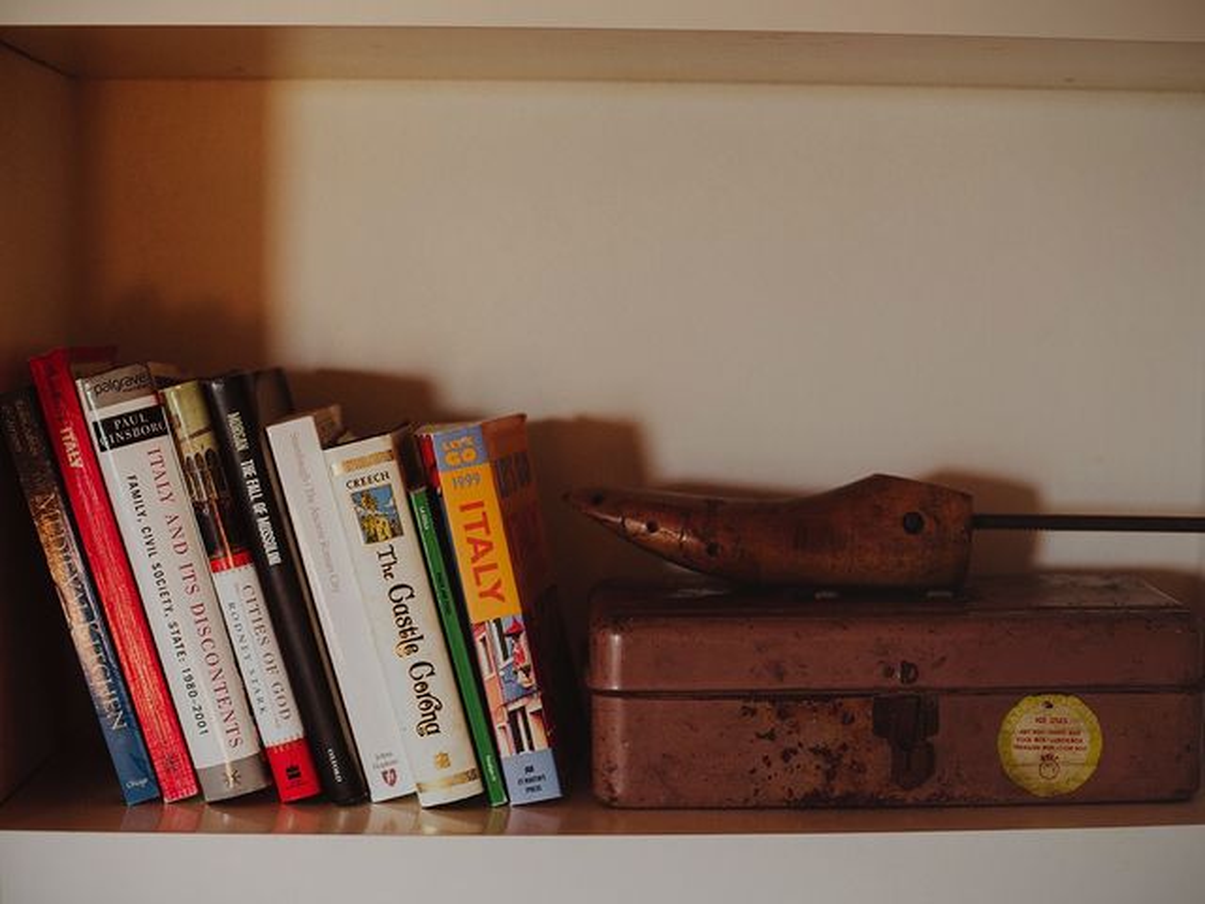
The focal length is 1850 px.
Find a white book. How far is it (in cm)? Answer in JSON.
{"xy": [172, 579], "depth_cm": 97.4}
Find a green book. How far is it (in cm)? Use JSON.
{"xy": [456, 645], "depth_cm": 97.6}
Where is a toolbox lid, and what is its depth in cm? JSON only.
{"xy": [893, 637], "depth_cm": 97.1}
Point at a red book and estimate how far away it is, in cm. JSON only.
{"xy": [110, 560], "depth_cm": 97.5}
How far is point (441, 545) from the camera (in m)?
0.973
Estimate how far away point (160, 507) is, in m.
0.972
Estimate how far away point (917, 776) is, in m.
0.978
